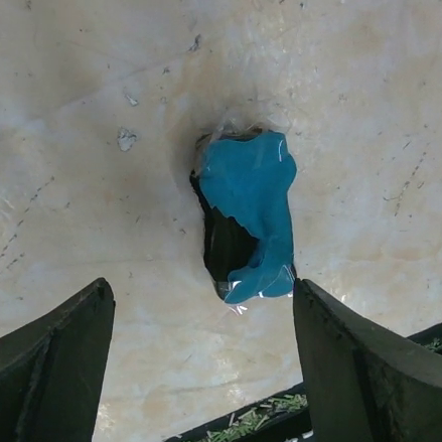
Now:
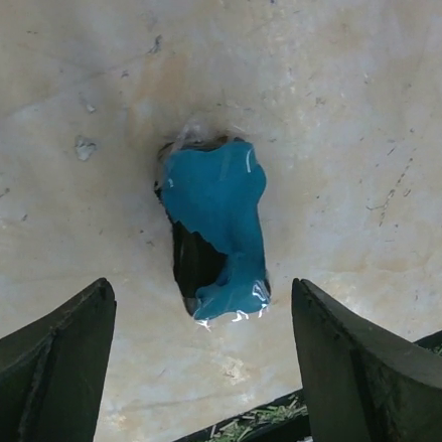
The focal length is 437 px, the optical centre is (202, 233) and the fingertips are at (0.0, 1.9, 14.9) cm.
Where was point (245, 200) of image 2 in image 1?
[276, 188]
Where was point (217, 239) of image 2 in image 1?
[250, 224]
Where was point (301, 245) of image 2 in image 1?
[322, 233]
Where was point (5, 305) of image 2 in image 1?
[43, 290]
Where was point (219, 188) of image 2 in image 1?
[254, 176]
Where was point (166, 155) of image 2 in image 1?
[205, 145]
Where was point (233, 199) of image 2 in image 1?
[265, 186]
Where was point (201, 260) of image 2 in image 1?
[234, 244]
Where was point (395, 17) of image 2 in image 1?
[411, 20]
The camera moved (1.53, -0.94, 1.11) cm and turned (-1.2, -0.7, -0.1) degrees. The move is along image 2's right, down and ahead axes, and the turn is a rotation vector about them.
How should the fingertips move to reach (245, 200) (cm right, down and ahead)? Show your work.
In image 1: (276, 188)
Lens distortion: small
With the camera's turn undone = (276, 188) rotated by (1.2, 0.7, 0.1) degrees = (282, 179)
Parallax in x = 282 - 245 = 37 px
Pixels from centre = 282 - 202 = 80 px
Depth = (focal length · move right - pixels from centre · move ahead) / parallax = (437 · 1.53 - 80 · 1.11) / 37 = (668.61 - 88.8) / 37 = 579.81 / 37 = 15.7 cm
Right of the camera = (x - centre x) · depth / focal length = (245 - 202) · 15.7 / 437 = 1.5 cm
Down from the camera = (y - centre y) · depth / focal length = (200 - 233) · 15.7 / 437 = -1.2 cm
From the fingertips = (right, down, depth) - fingertips = (1.5, -1.2, 15.7) - (0.0, 1.9, 14.9) = (1.5, -3.1, 0.8) cm
Between the fingers? no
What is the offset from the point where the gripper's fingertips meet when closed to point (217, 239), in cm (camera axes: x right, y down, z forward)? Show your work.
In image 1: (250, 224)
Lens distortion: small
With the camera's turn undone = (250, 224) rotated by (1.2, 0.7, 0.1) degrees = (255, 215)
Parallax in x = 255 - 217 = 38 px
Pixels from centre = 255 - 202 = 53 px
Depth = (focal length · move right - pixels from centre · move ahead) / parallax = (437 · 1.53 - 53 · 1.11) / 38 = (668.61 - 58.83) / 38 = 609.78 / 38 = 16.0 cm
Right of the camera = (x - centre x) · depth / focal length = (217 - 202) · 16.0 / 437 = 0.5 cm
Down from the camera = (y - centre y) · depth / focal length = (239 - 233) · 16.0 / 437 = 0.2 cm
From the fingertips = (right, down, depth) - fingertips = (0.5, 0.2, 16.0) - (0.0, 1.9, 14.9) = (0.5, -1.7, 1.1) cm
Between the fingers? no
